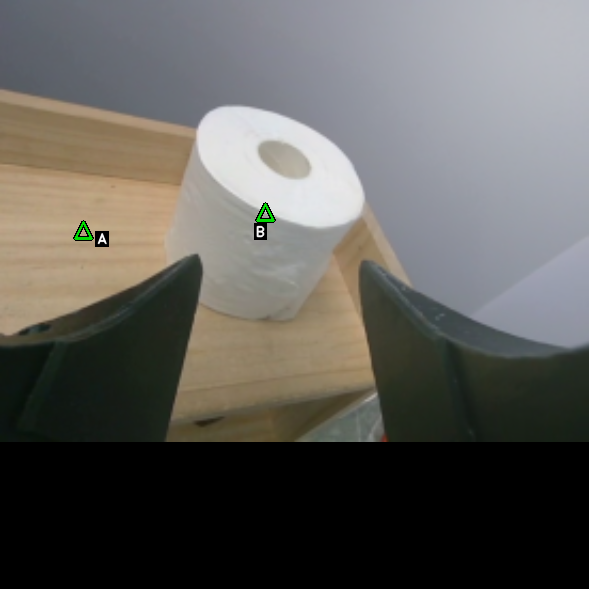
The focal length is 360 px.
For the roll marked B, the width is 10.4 cm.
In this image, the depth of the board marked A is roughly 24.5 cm.
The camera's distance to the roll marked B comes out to 18.5 cm.
